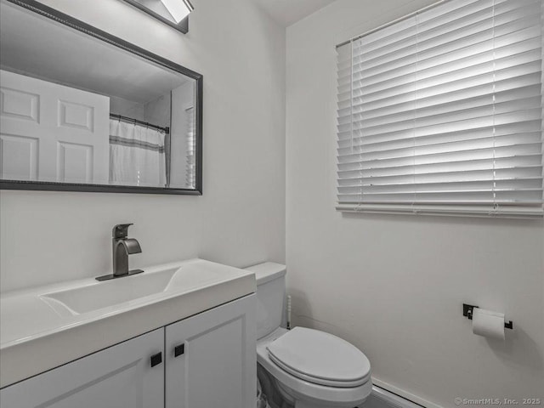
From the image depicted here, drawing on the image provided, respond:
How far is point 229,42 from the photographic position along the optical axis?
158 centimetres

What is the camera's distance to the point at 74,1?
1011 mm

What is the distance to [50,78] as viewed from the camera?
956 millimetres

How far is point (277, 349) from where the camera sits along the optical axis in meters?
1.35

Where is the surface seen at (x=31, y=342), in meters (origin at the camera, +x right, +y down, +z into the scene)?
(-0.51, 0.30, 0.59)

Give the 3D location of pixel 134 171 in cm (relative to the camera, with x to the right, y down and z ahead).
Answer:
(-58, -14, 117)

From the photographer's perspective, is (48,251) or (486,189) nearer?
(48,251)

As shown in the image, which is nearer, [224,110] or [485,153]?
[485,153]

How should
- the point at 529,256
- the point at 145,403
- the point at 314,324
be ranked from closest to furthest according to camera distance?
1. the point at 145,403
2. the point at 529,256
3. the point at 314,324

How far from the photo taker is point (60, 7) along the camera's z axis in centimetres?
98

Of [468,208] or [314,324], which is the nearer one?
[468,208]

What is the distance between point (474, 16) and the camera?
1.27 meters

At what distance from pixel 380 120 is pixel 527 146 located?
65 centimetres

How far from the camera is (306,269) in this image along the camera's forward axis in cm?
190

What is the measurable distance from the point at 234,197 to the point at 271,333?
803 millimetres

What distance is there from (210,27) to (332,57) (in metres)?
0.77

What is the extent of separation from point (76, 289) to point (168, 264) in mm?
371

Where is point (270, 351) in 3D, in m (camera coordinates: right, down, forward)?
(-0.01, 0.71, 1.34)

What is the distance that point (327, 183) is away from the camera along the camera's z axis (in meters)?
1.79

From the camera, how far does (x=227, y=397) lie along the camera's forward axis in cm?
101

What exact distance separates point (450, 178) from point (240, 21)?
1.46 m

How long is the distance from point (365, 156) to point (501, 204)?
2.19 feet

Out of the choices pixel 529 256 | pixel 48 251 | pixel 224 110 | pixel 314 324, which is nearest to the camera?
pixel 48 251
